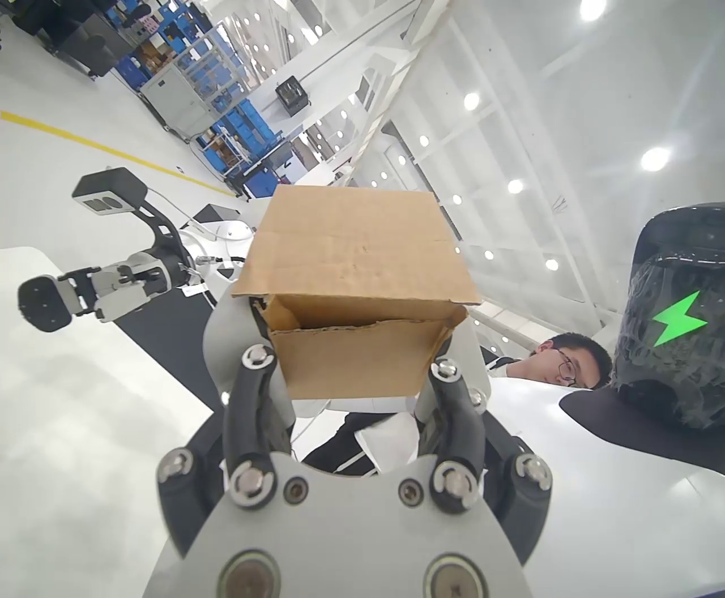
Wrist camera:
Looking through the camera, the carton seen at (352, 267) is about 10 centimeters away.
The distance between the lens and the spot at pixel (71, 223) is 157 centimeters.
The distance from the camera to the spot at pixel (264, 466) is 6 centimeters.
Straight-line distance, the carton seen at (352, 267) to the spot at pixel (361, 169): 854 centimeters.
Measured from the camera, the spot at pixel (362, 178) sits behind the spot at pixel (273, 89) by 240 centimeters.
The distance separating the spot at pixel (71, 223) and the spot at pixel (340, 136) is roughly 716 centimeters.
The distance from the camera to the spot at pixel (340, 136) comes out to 730 centimeters.
Straight-line distance, the spot at pixel (273, 89) to the spot at pixel (111, 106): 326 centimeters.
